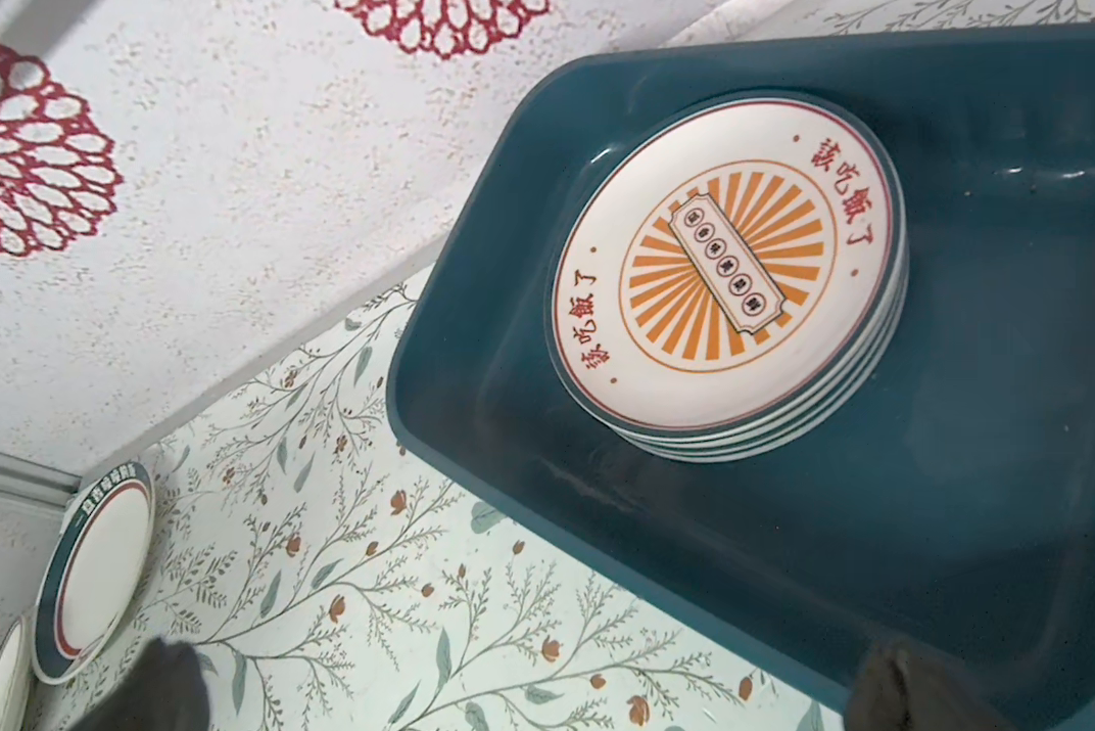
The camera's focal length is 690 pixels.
Q1. Is the top plate at (x=719, y=280) small enough across to fit a 3 in opening? Yes or no?
A1. no

